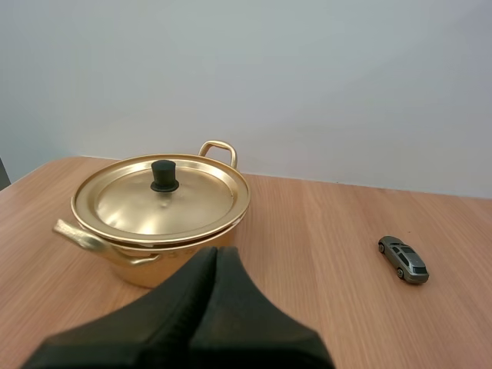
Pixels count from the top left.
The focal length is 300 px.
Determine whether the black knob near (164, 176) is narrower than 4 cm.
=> yes
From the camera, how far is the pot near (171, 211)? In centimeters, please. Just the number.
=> 26.3
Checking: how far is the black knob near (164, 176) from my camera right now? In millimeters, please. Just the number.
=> 278
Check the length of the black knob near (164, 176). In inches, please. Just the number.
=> 1.2
